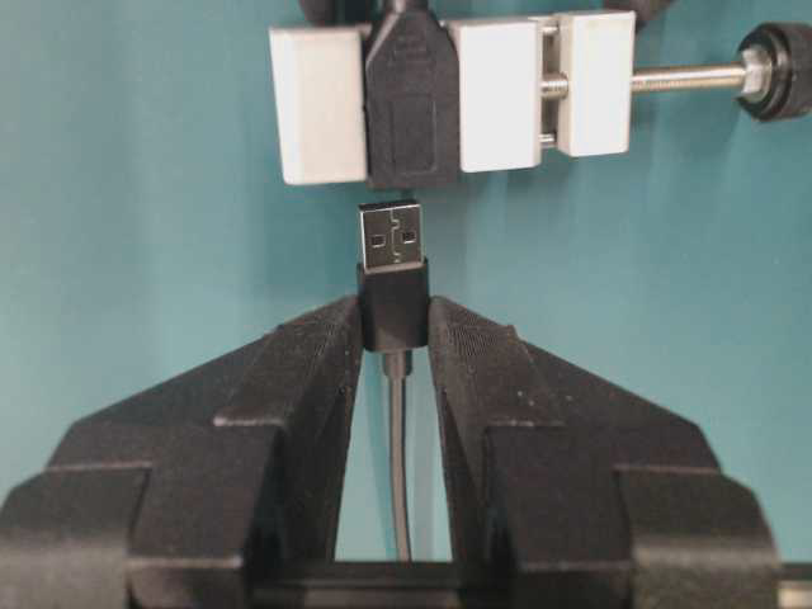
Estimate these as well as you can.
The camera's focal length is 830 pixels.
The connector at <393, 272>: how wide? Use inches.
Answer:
~0.5 inches.
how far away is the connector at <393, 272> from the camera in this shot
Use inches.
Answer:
~6.0 inches.
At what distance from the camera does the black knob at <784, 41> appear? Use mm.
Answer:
~164 millimetres.
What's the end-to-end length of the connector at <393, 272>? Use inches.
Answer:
~1.1 inches.
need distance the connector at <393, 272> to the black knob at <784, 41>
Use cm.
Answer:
~9.2 centimetres.
